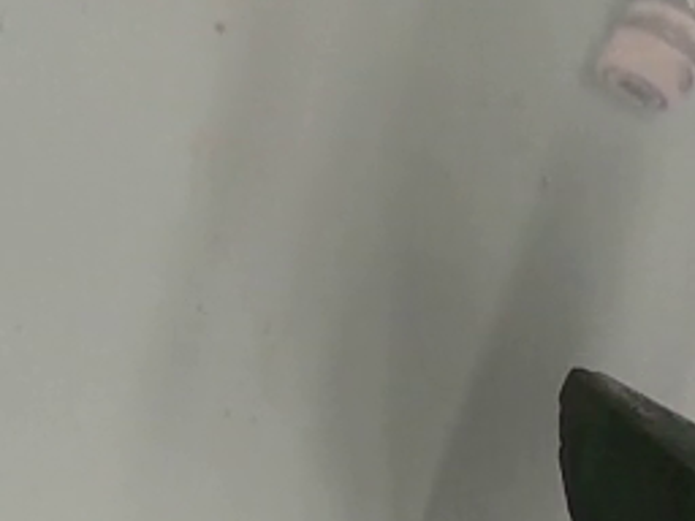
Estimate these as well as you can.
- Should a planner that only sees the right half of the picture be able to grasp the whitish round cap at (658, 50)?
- yes
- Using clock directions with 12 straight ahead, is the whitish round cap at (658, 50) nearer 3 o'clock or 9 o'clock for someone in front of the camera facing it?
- 9 o'clock
